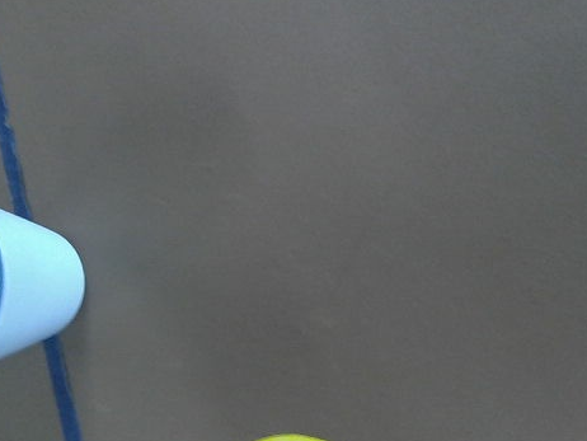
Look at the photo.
Input: What's the z-distance of point x=515, y=167 from the camera? No need to be exact. Spell it out.
Output: Twenty-eight centimetres
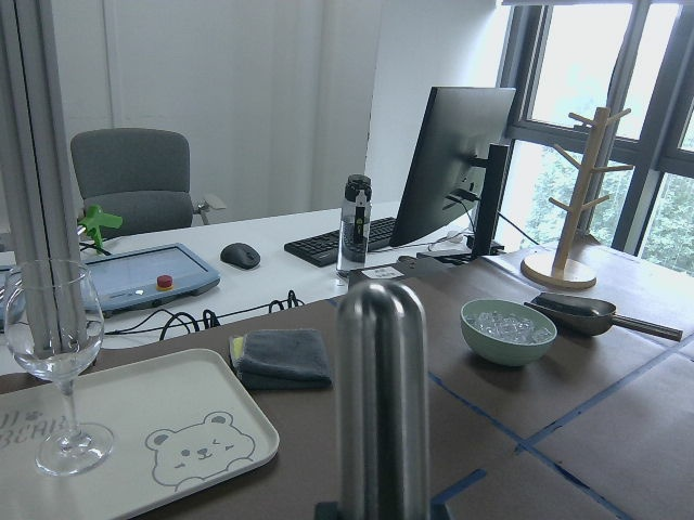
Input: What's the z-distance of point x=107, y=150 from the camera? No need to be exact. Spell it out.
Output: One hundred sixty-seven centimetres
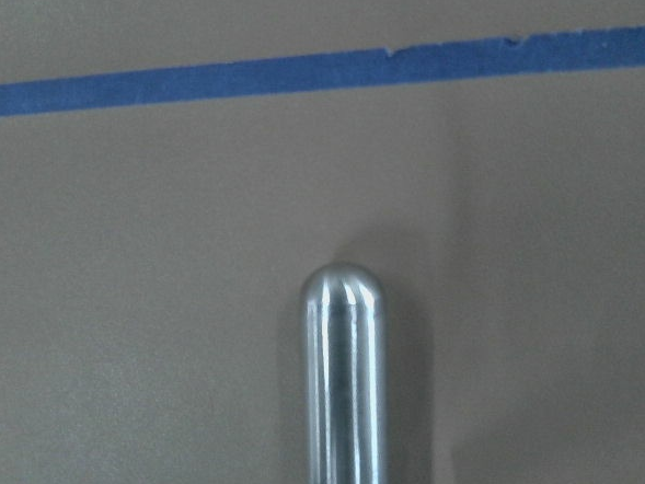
Input: What's the z-distance of point x=638, y=141 from the camera? No need to be exact. Spell it out.
Output: Thirteen centimetres
